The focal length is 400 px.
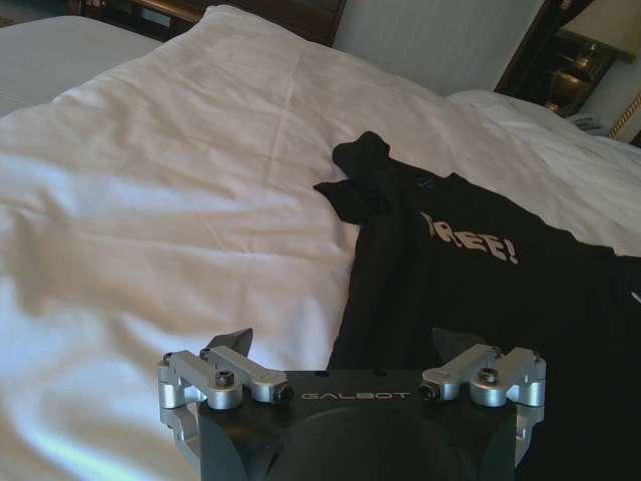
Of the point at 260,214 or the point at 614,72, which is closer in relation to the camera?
the point at 260,214

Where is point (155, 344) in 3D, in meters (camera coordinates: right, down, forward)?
(-0.114, 0.068, 0.266)

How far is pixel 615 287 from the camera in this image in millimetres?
507

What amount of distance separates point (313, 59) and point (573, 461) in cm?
116.3

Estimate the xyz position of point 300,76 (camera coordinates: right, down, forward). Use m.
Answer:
(-0.053, -0.404, 0.945)

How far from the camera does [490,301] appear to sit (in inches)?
16.48

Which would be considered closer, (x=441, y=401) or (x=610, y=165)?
(x=441, y=401)

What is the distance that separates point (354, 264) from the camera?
39.3 centimetres

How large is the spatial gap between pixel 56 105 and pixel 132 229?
0.24 metres

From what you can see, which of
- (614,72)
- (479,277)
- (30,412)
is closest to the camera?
(30,412)

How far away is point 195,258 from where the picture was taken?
34.4 centimetres

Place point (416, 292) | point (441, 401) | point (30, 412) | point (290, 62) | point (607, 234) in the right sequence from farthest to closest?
point (290, 62) > point (607, 234) > point (416, 292) > point (30, 412) > point (441, 401)

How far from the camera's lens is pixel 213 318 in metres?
0.30

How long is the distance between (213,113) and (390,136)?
1.232ft

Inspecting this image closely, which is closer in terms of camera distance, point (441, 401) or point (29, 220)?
point (441, 401)

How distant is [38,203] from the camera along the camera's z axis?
1.097 ft

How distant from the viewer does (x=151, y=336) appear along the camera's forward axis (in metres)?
0.27

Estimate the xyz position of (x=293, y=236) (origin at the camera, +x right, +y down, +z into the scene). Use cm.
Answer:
(-3.0, -0.8, 40.2)

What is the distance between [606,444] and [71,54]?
1381 mm

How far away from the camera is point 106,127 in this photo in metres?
0.45

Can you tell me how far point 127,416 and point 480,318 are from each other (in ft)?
1.05

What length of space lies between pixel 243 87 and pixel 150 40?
957 millimetres

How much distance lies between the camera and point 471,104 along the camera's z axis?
5.340ft
